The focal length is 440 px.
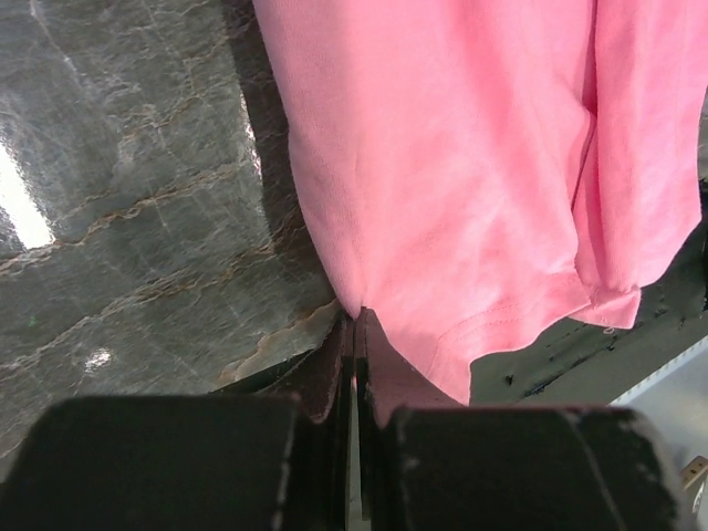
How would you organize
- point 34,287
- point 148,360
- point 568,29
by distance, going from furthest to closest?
point 568,29
point 148,360
point 34,287

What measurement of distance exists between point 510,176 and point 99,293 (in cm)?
15.0

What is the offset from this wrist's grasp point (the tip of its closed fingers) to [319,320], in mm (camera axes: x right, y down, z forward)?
(-14, 2, 17)

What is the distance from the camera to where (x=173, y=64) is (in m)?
0.118

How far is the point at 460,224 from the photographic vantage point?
0.169m

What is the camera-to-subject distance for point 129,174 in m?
0.121

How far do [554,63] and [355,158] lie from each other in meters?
0.096

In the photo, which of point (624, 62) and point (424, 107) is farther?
point (624, 62)

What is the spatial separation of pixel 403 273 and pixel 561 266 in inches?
3.50

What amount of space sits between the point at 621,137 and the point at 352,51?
0.127m

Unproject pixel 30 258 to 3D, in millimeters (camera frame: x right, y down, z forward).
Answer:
(-89, -2, 116)

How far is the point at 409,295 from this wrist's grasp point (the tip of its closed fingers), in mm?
28

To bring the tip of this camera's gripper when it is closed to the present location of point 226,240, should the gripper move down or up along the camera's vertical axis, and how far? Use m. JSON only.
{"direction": "up", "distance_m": 0.027}

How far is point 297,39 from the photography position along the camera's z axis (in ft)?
0.384

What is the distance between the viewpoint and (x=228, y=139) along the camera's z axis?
5.15 inches

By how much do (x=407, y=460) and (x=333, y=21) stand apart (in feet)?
0.395

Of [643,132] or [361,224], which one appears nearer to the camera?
[361,224]

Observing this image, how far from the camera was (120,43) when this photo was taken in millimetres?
111

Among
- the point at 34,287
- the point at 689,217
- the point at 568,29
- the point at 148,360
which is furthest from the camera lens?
the point at 689,217

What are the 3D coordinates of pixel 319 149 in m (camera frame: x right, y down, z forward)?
(-0.012, -0.035, 0.129)

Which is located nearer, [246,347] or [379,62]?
[379,62]

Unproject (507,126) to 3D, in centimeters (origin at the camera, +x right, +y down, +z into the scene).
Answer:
(5.5, -5.3, 16.2)

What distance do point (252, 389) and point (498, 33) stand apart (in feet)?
0.501

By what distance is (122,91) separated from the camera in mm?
114

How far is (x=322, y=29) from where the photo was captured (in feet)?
0.388

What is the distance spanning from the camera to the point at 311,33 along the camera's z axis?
0.386 ft

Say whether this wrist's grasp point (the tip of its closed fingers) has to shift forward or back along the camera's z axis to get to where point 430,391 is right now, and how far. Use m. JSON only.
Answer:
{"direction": "back", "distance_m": 0.068}
